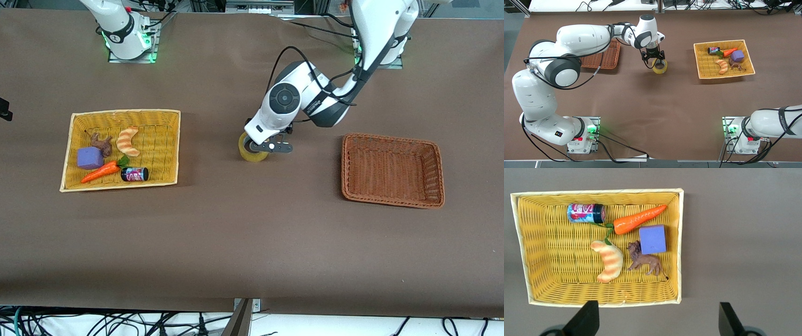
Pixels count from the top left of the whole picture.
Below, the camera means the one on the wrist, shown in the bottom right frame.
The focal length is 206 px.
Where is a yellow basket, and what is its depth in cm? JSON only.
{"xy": [525, 263], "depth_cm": 49.7}
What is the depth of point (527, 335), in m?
0.596
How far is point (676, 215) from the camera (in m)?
0.501
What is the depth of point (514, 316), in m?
0.583
